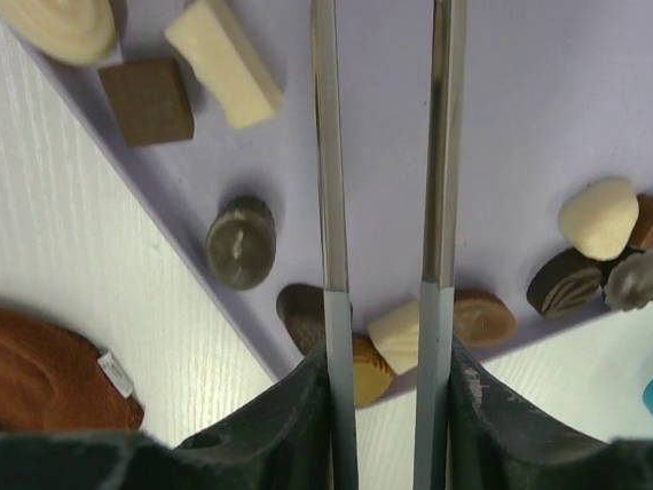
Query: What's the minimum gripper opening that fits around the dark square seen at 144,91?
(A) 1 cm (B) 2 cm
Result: (B)
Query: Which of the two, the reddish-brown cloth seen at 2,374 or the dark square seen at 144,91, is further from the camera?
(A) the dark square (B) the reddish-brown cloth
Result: (B)
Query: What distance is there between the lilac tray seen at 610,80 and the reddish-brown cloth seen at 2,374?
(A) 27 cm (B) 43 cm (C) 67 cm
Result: (A)
